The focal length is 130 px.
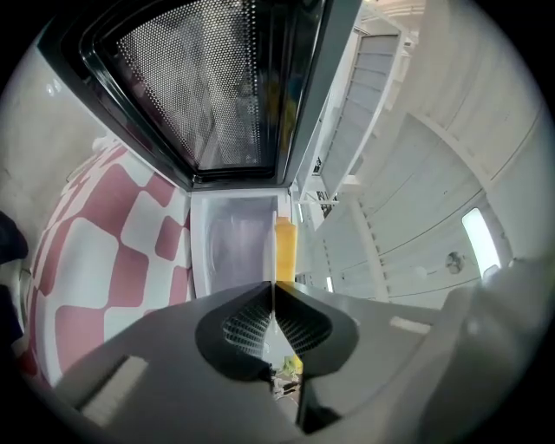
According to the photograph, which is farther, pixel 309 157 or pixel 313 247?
pixel 313 247

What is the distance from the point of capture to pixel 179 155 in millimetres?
170

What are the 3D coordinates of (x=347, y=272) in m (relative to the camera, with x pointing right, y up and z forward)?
(1.752, -1.334, 2.799)

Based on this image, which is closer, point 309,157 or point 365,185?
point 309,157

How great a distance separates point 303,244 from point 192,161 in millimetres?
5084

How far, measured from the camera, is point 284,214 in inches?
11.45

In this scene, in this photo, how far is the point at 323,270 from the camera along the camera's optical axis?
3986 mm

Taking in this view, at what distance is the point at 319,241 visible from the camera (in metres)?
4.355

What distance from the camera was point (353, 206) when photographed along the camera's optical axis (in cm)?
246.8

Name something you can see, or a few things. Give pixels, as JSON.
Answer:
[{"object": "plate", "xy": [270, 246]}]

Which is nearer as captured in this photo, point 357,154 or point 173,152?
point 173,152

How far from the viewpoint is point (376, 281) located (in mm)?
1708

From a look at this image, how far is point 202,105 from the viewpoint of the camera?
0.322 feet

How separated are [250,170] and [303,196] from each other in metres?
1.499

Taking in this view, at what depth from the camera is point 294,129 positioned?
0.131 meters

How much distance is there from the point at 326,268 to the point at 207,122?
4.397 m

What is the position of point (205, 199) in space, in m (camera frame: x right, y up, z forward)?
(-0.167, 0.043, 0.290)

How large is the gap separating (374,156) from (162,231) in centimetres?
258.9
